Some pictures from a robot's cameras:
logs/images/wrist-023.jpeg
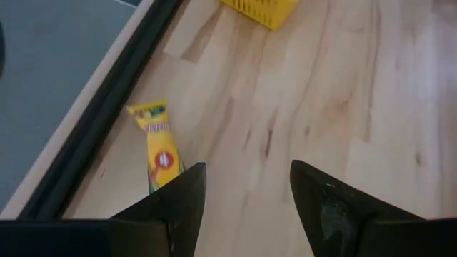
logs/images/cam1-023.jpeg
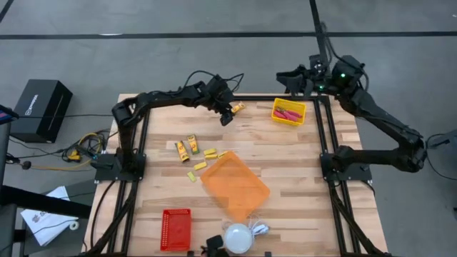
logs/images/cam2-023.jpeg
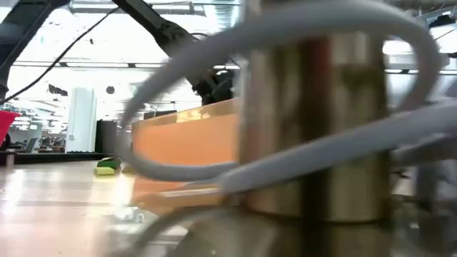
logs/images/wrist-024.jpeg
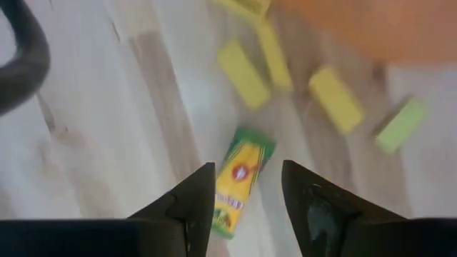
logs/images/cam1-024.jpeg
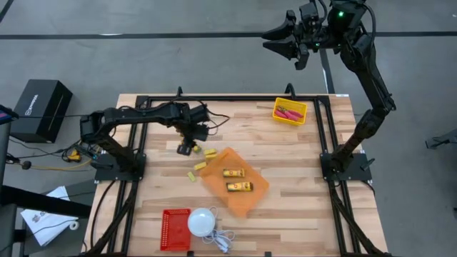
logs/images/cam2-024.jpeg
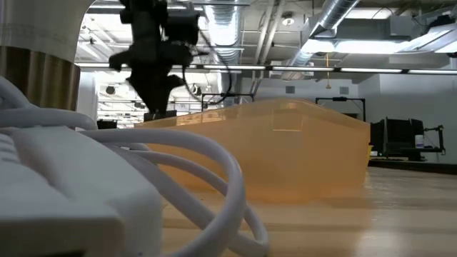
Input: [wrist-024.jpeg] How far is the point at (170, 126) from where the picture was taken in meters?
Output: approximately 0.210 m
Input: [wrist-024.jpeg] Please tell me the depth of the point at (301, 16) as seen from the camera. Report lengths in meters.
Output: approximately 0.190 m
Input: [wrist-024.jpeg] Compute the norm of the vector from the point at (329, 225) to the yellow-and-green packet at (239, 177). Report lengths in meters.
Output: approximately 0.130 m
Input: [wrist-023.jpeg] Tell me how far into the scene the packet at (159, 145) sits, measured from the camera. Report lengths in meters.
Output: approximately 0.190 m
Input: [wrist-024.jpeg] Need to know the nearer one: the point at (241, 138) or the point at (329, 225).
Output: the point at (329, 225)
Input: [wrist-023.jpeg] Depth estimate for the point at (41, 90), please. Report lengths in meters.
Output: approximately 1.017 m
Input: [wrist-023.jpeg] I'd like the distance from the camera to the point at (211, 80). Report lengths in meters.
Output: approximately 0.247 m
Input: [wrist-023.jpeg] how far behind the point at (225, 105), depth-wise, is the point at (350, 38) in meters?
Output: approximately 0.047 m
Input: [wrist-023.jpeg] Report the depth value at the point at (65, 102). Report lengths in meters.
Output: approximately 1.005 m
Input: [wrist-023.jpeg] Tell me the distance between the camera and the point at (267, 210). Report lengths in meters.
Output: approximately 0.206 m
